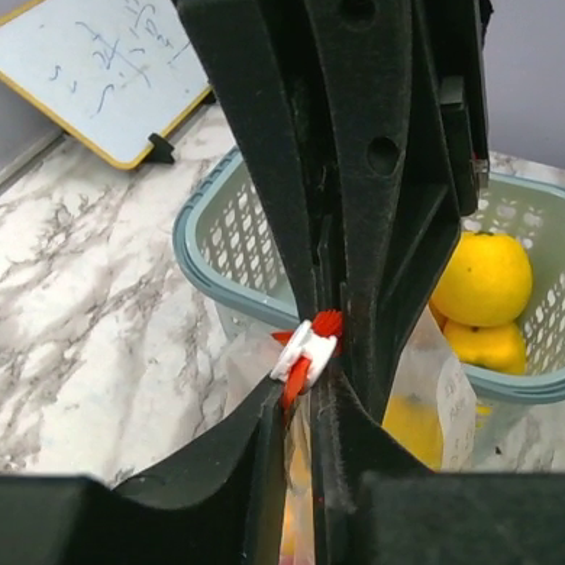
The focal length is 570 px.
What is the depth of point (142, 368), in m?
0.52
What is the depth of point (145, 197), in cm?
66.6
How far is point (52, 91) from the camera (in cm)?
63.9
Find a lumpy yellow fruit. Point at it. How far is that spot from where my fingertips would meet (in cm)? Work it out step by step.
Where the fingertips would meet: at (302, 378), depth ≈ 14.9 cm
Lumpy yellow fruit: at (484, 289), depth ≈ 42.7 cm
Ahead = object depth - fingertip depth = 42.7 - 14.9 = 27.8 cm
Right of the fingertips ≈ 12.3 cm
Down from the fingertips ≈ -3.2 cm
Total distance = √(ahead² + right² + down²) = √(27.8² + 12.3² + (-3.2)²) = 30.6 cm
